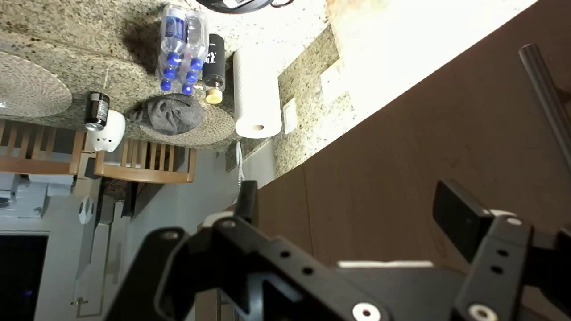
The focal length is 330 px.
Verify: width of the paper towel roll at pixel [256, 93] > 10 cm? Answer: yes
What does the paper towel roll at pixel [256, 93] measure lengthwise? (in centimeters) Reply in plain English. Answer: The span of the paper towel roll at pixel [256, 93] along its longest direction is 32.2 cm.
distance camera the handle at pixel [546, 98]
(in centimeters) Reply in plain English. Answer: The camera sees the handle at pixel [546, 98] at a depth of 28.2 cm.
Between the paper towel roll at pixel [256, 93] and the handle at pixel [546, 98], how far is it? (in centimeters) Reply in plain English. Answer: Going straight from the handle at pixel [546, 98] to the paper towel roll at pixel [256, 93] covers 87.5 cm.
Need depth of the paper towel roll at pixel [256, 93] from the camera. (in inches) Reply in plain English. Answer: From the viewpoint of this photo, the paper towel roll at pixel [256, 93] is 42.4 in away.
